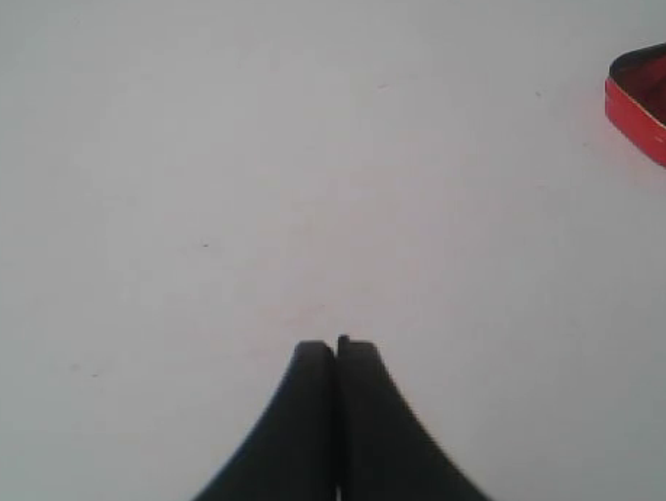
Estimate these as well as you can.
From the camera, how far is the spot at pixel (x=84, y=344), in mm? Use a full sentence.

Seen from the camera, the spot at pixel (x=84, y=344) lies at a depth of 317 millimeters.

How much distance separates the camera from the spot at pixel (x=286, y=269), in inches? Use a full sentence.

The spot at pixel (x=286, y=269) lies at roughly 13.6 inches from the camera.

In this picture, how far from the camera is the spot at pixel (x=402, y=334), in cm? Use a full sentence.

Relative to the camera, the spot at pixel (x=402, y=334) sits at a depth of 31.3 centimeters.

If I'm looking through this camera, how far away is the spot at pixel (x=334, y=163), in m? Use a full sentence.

Relative to the camera, the spot at pixel (x=334, y=163) sits at a depth of 0.406 meters.

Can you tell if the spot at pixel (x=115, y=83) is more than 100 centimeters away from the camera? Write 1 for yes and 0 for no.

0

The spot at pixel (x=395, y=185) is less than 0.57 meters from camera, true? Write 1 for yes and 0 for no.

1

